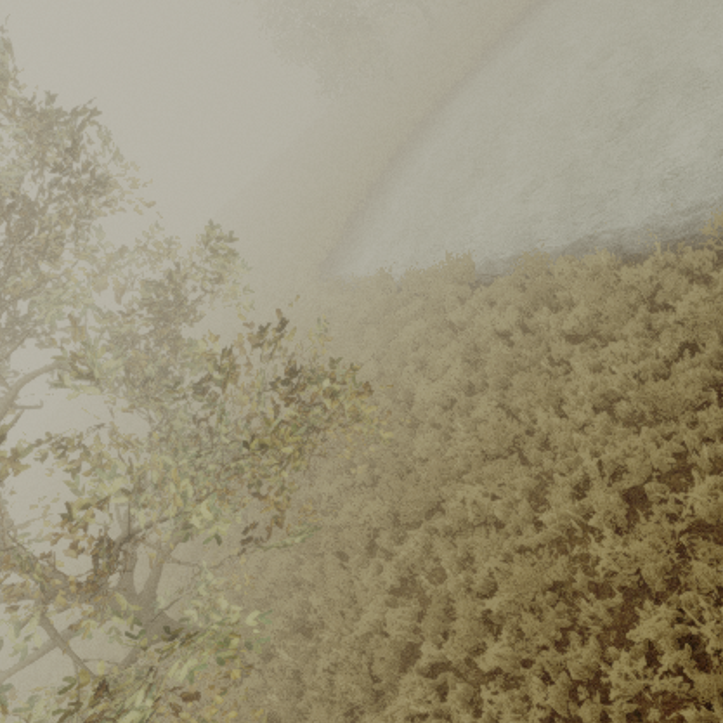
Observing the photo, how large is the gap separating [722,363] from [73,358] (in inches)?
320

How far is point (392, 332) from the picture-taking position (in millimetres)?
13694

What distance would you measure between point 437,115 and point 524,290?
14519mm

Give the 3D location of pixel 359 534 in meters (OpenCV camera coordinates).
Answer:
(-0.03, 3.12, 9.52)

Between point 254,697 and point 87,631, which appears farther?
point 254,697

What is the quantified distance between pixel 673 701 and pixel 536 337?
6.21 metres

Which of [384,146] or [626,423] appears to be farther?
[384,146]

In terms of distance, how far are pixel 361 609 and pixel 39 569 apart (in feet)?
17.1

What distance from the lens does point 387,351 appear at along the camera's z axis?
12832 millimetres

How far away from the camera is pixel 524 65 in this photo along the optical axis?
20445mm

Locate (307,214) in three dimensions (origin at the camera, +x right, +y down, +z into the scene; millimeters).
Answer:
(-2465, -6563, 26834)

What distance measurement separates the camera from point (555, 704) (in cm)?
564

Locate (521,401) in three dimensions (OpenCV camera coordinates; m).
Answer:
(2.57, 0.69, 8.90)

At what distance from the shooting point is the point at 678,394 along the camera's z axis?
720 cm

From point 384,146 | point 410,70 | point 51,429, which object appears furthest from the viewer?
point 51,429

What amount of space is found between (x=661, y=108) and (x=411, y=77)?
18028mm

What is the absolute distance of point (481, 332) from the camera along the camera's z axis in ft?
36.2

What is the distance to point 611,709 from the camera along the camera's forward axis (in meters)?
5.30

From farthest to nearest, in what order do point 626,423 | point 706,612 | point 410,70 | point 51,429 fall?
point 51,429 → point 410,70 → point 626,423 → point 706,612

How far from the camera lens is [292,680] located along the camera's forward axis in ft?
27.3

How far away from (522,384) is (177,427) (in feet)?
18.1

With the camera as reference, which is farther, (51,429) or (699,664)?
(51,429)
